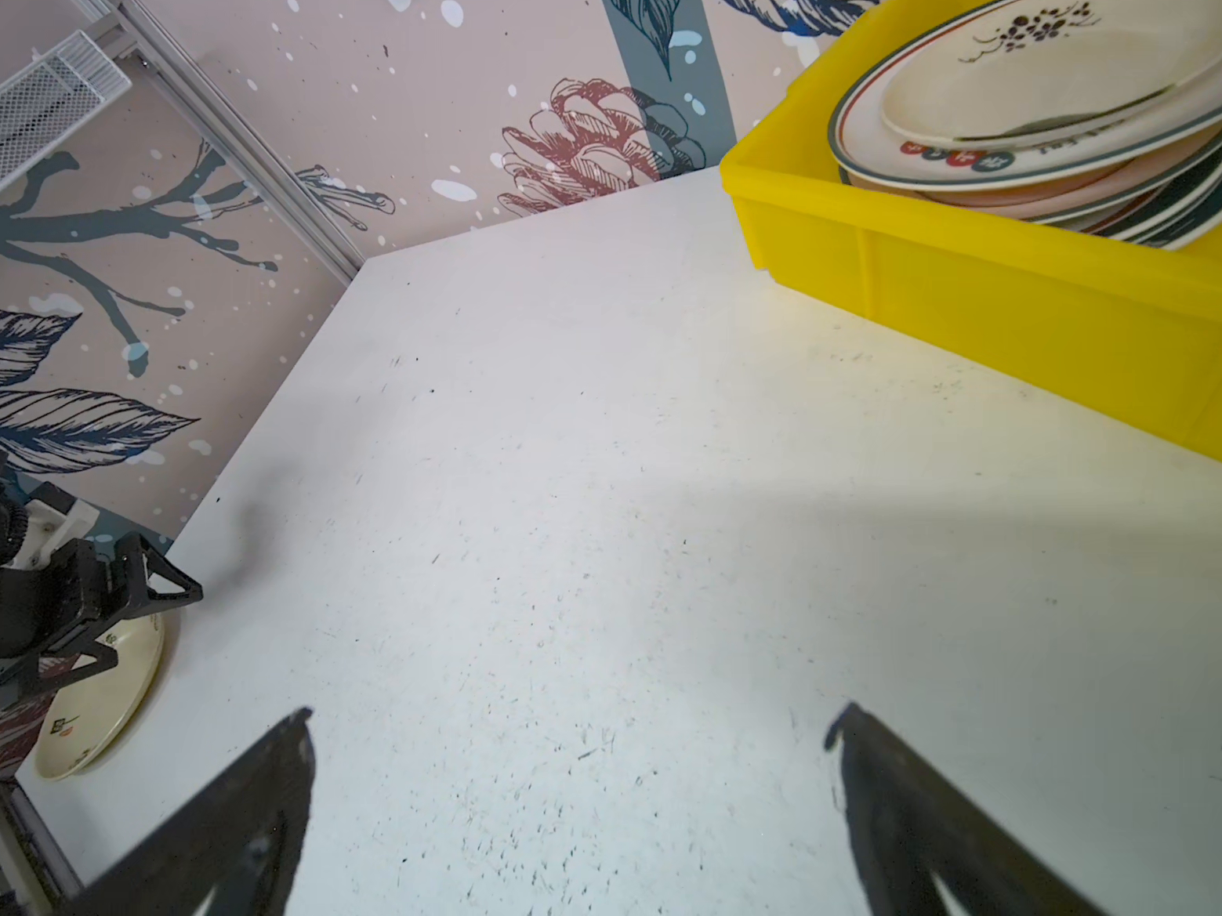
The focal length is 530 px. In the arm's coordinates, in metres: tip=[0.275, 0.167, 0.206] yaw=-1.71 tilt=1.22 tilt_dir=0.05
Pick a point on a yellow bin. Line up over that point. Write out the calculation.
Yellow bin: at (1189, 339)
Going straight down, the gripper lands at: (787, 852)
Gap right in the picture ~ 0.193 m
Gap up in the picture ~ 0.133 m
Picture right, in the arm's axes = (cos(yaw), sin(yaw)) = (cos(-1.71), sin(-1.71)) = (-0.139, -0.990)
Picture up, in the arm's axes = (-sin(yaw), cos(yaw)) = (0.990, -0.139)
Move = gap right * picture right + gap up * picture up = 0.193 * (-0.139, -0.990) + 0.133 * (0.990, -0.139) = (0.105, -0.210) m
Target = tip + move = (0.275, 0.167) + (0.105, -0.210) = (0.380, -0.043) m
Length of the move = sqrt(0.105**2 + (-0.210)**2) = 0.235 m
Lined up already (within 0.02 m)? 0.235 >= 0.02, so no
